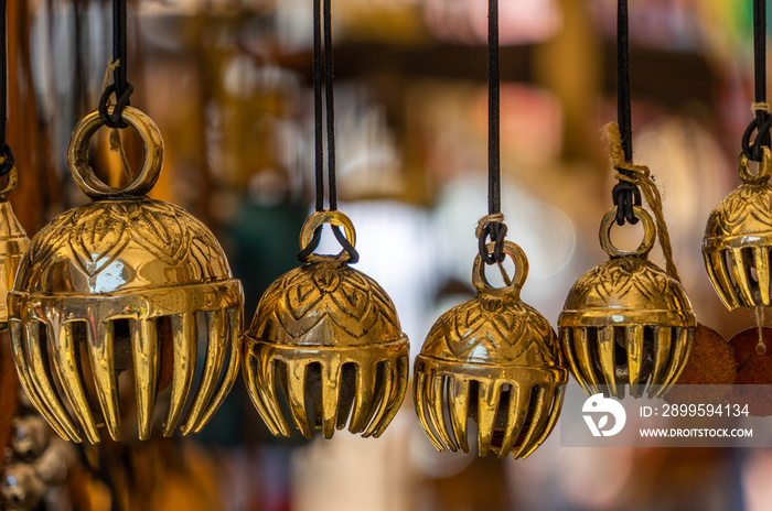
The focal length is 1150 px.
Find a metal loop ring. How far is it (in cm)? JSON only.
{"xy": [86, 169], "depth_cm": 29.4}
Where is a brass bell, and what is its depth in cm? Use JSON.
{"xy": [125, 305], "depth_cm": 27.7}
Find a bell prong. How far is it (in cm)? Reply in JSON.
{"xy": [228, 372], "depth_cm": 30.4}
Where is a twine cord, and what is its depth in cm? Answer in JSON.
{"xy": [644, 186], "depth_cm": 32.5}
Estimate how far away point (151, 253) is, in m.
0.28
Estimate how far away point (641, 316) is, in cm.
30.9
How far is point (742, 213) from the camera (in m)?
0.32
